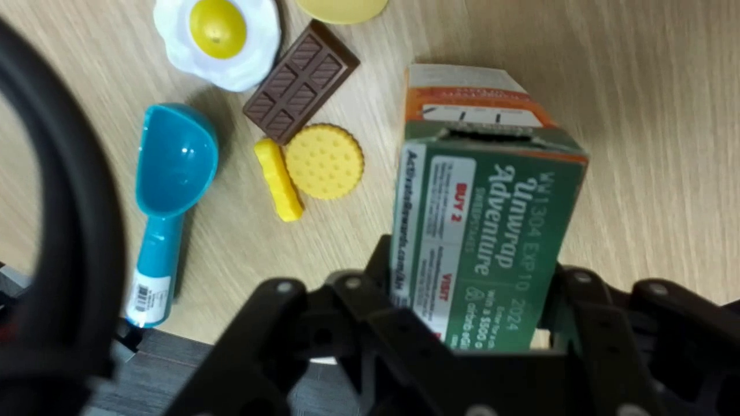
If the toy fried egg seen at (219, 33) were pushed directly away from the centre of the photo, which way would it move in the image, left or right?
(A) right (B) left
(B)
If you crop this photo from the bottom edge upward, is the round yellow cookie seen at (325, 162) the last of the two to be cut away, compared with the toy fried egg seen at (219, 33)?
(A) no (B) yes
(A)
